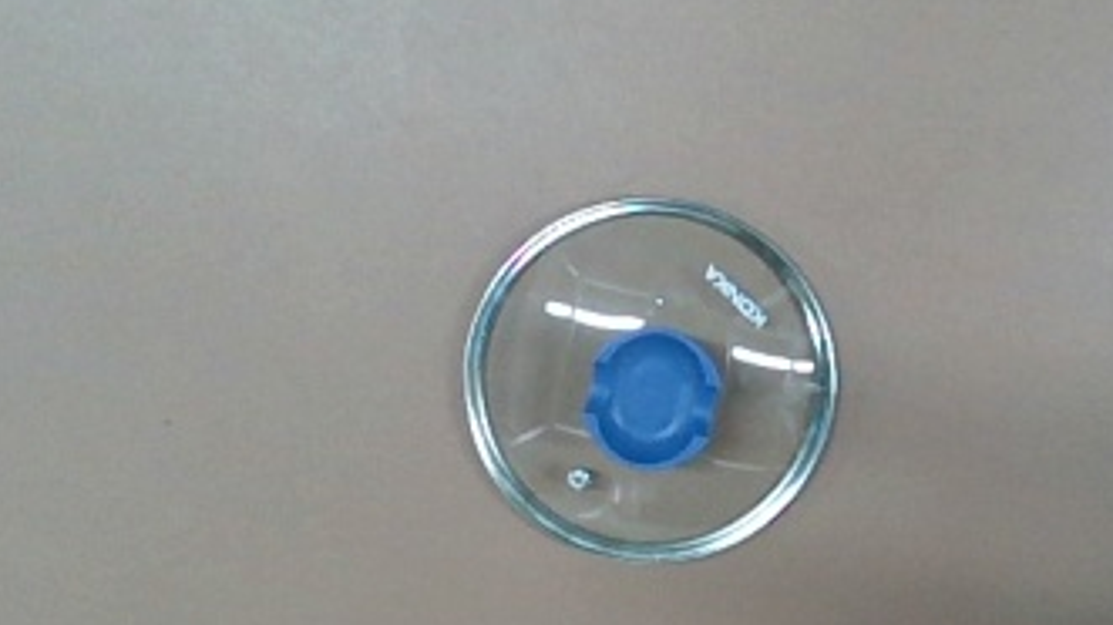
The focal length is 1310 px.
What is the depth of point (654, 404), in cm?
55.9
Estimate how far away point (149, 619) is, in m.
0.617
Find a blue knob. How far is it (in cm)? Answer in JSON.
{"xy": [654, 381], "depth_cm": 55.8}
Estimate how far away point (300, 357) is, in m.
0.601
